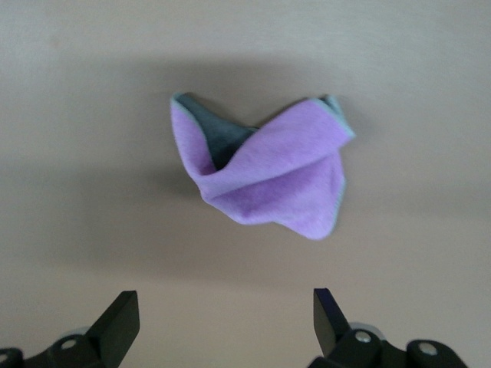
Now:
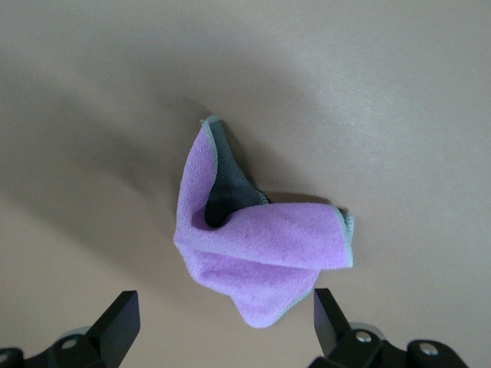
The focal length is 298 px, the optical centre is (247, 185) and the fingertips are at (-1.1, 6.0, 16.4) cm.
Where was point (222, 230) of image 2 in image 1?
[227, 165]
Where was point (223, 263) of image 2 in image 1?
[255, 198]
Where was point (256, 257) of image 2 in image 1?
[268, 173]
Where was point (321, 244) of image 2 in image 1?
[315, 132]
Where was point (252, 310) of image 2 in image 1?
[305, 223]
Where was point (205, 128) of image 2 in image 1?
[173, 103]
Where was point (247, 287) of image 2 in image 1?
[282, 203]
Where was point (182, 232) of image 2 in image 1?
[202, 187]
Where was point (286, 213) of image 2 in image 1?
[274, 126]
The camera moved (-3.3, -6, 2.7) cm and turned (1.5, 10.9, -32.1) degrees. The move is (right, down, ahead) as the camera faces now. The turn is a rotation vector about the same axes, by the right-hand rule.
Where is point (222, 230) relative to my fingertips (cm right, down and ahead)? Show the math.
Match in image 1: (227, 165)
Lens distortion: small
Corrected for the turn = (227, 165) rotated by (-1.5, -10.9, 32.1) degrees = (184, 148)
Shift in y = 148 - 230 = -82 px
Pixels from centre = 148 - 185 = -37 px
Depth = (focal length * move down - pixels from centre * move ahead) / shift = (298 * (-6) - (-37) * 2.7) / (-82) = (-1788 - (-99.9)) / (-82) = -1688.1 / (-82) = 20.6 cm
Right of the camera = (x - centre x) * depth / focal length = (222 - 247) * 20.6 / 298 = -1.7 cm
Down from the camera = (y - centre y) * depth / focal length = (230 - 185) * 20.6 / 298 = 3.1 cm
Offset = (right, down, depth) - fingertips = (-1.7, 3.1, 20.6) - (-1.1, 6.0, 16.4) = (-0.6, -2.9, 4.2) cm
If I closed now, would that point be between the fingertips? no
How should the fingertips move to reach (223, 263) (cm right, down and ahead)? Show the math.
Match in image 1: (255, 198)
Lens distortion: small
Corrected for the turn = (255, 198) rotated by (-1.5, -10.9, 32.1) degrees = (190, 192)
Shift in y = 192 - 263 = -71 px
Pixels from centre = 192 - 185 = 7 px
Depth = (focal length * move down - pixels from centre * move ahead) / shift = (298 * (-6) - 7 * 2.7) / (-71) = (-1788 - 18.9) / (-71) = -1806.9 / (-71) = 25.4 cm
Right of the camera = (x - centre x) * depth / focal length = (223 - 247) * 25.4 / 298 = -2.0 cm
Down from the camera = (y - centre y) * depth / focal length = (263 - 185) * 25.4 / 298 = 6.6 cm
Offset = (right, down, depth) - fingertips = (-2.0, 6.6, 25.4) - (-1.1, 6.0, 16.4) = (-0.9, 0.6, 9.0) cm
If I closed now, would that point be between the fingertips? no
